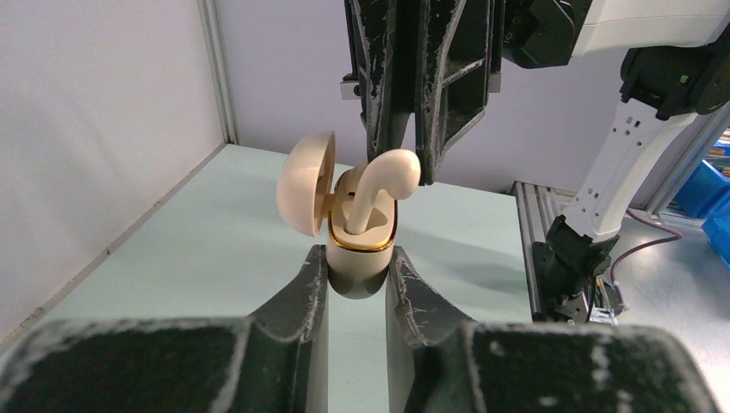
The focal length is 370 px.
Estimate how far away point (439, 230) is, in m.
0.734
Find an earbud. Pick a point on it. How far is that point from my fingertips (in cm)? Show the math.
Where the fingertips would meet: at (363, 254), depth ≈ 14.9 cm
Earbud: at (391, 174), depth ≈ 10.8 cm
Forward = object depth − fingertip depth = 10.8 − 14.9 = -4.1 cm
Right of the fingertips ≈ 0.8 cm
Down from the fingertips ≈ -2.9 cm
Straight-line distance = √(forward² + right² + down²) = √((-4.1)² + 0.8² + (-2.9)²) = 5.1 cm
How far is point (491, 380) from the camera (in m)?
0.032
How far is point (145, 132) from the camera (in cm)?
68.9
